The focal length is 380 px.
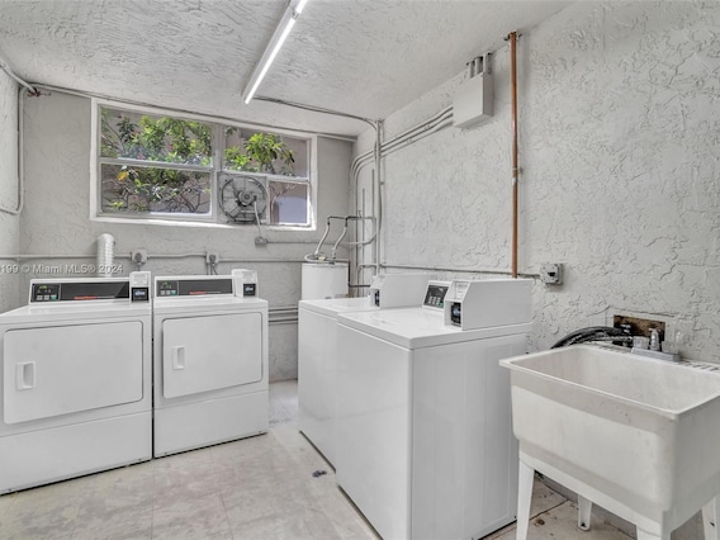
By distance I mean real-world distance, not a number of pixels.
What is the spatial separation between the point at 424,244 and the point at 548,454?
81.0 inches

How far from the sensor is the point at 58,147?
321 centimetres

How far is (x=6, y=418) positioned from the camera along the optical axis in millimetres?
2110

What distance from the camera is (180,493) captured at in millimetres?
2156

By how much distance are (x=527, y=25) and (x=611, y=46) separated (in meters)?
0.56

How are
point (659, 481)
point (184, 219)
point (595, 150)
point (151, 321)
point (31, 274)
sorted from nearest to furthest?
point (659, 481) < point (595, 150) < point (151, 321) < point (31, 274) < point (184, 219)

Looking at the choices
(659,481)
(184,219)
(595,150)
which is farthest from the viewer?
(184,219)

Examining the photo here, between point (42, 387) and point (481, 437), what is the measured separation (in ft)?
7.90

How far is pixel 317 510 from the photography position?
78.4 inches

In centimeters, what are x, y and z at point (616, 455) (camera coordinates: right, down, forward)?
(80, 58, 116)

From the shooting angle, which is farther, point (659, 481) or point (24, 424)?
point (24, 424)

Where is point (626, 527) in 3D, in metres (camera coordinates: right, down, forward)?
(1.28, 1.23, 1.79)

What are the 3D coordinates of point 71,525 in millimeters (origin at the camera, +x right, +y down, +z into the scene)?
(-1422, 1262, 1897)

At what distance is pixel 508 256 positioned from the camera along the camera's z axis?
7.91ft

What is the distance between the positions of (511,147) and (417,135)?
1066 mm

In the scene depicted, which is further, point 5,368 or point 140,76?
point 140,76

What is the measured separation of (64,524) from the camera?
75.0 inches

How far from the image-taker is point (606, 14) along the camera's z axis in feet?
6.17

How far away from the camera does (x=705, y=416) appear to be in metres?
1.15

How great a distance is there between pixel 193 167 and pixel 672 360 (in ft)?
13.1

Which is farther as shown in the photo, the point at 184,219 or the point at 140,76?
the point at 184,219

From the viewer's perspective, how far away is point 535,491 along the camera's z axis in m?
2.15

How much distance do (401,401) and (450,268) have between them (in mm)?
1529
